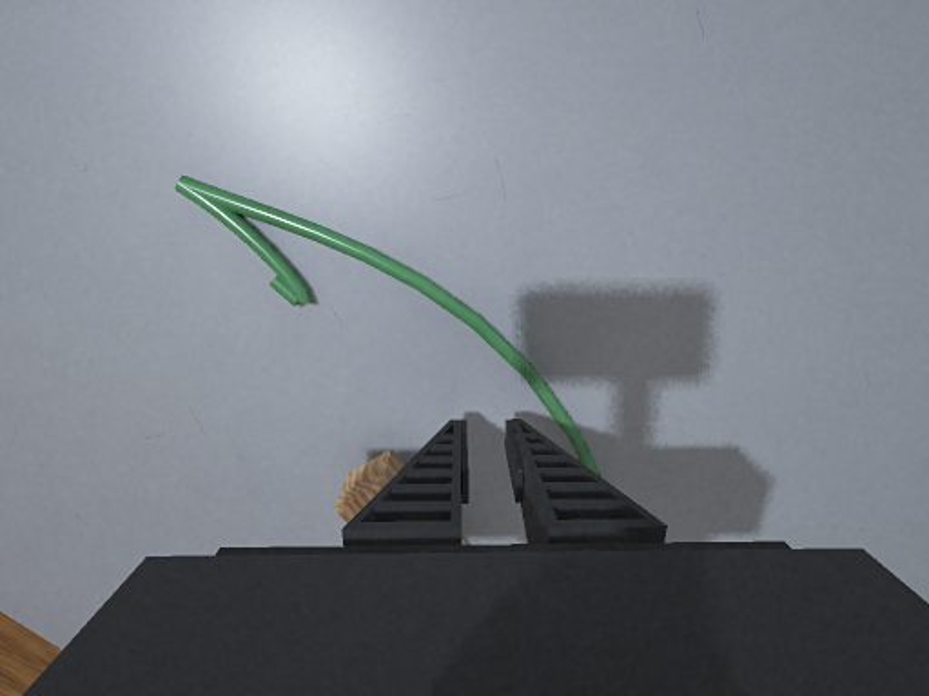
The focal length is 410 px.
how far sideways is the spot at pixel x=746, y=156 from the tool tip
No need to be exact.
That's 9 cm to the right.
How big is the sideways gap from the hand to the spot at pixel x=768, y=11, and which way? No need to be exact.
That's 9 cm to the right.
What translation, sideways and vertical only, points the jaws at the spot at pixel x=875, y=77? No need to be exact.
Needs 13 cm to the right and 12 cm up to point at the spot at pixel x=875, y=77.
